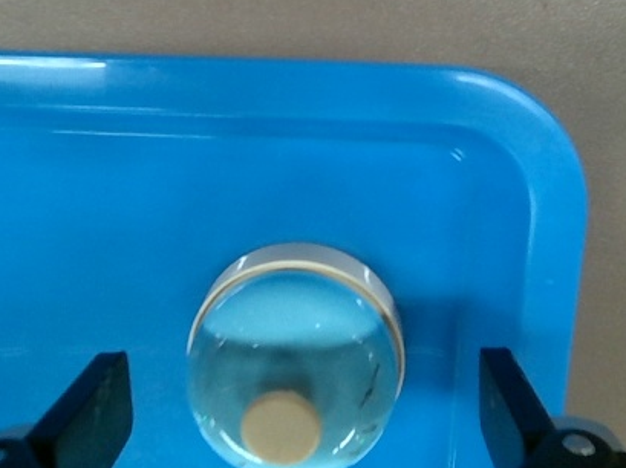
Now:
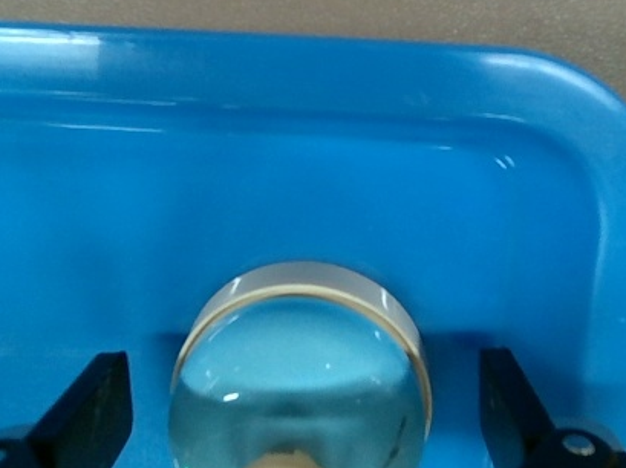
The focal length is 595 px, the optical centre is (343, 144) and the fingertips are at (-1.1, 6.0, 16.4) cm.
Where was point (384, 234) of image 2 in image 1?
[363, 218]
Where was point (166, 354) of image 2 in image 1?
[180, 325]
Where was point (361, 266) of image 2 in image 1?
[344, 246]
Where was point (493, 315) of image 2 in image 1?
[454, 284]
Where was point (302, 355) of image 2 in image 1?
[296, 316]
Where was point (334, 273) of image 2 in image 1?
[322, 251]
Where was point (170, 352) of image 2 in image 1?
[185, 322]
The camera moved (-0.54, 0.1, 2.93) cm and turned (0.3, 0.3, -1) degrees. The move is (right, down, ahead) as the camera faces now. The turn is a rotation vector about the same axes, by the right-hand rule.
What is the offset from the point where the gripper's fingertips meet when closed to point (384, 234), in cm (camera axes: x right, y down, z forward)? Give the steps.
Match in image 1: (363, 218)
Lens distortion: small
Without the rotation = (363, 218) rotated by (-0.3, -0.3, 1) degrees = (359, 221)
Disparity in x = 359 - 384 = -25 px
Pixels from centre = 359 - 343 = 16 px
Depth = (focal length · move right - pixels from centre · move ahead) / disparity = (595 · (-0.54) - 16 · 2.93) / (-25) = (-321.3 - 46.88) / (-25) = -368.18 / (-25) = 14.7 cm
Right of the camera = (x - centre x) · depth / focal length = (384 - 343) · 14.7 / 595 = 1.0 cm
Down from the camera = (y - centre y) · depth / focal length = (234 - 144) · 14.7 / 595 = 2.2 cm
From the fingertips = (right, down, depth) - fingertips = (1.0, 2.2, 14.7) - (-1.1, 6.0, 16.4) = (2.1, -3.8, -1.7) cm
Between the fingers? no
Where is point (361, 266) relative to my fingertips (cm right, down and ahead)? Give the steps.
Match in image 1: (344, 246)
Lens distortion: small
Without the rotation = (344, 246) rotated by (-0.3, -0.3, 1) degrees = (339, 249)
Disparity in x = 339 - 361 = -22 px
Pixels from centre = 339 - 343 = -4 px
Depth = (focal length · move right - pixels from centre · move ahead) / disparity = (595 · (-0.54) - (-4) · 2.93) / (-22) = (-321.3 - (-11.72)) / (-22) = -309.58 / (-22) = 14.1 cm
Right of the camera = (x - centre x) · depth / focal length = (361 - 343) · 14.1 / 595 = 0.4 cm
Down from the camera = (y - centre y) · depth / focal length = (266 - 144) · 14.1 / 595 = 2.9 cm
From the fingertips = (right, down, depth) - fingertips = (0.4, 2.9, 14.1) - (-1.1, 6.0, 16.4) = (1.5, -3.1, -2.3) cm
Between the fingers? no
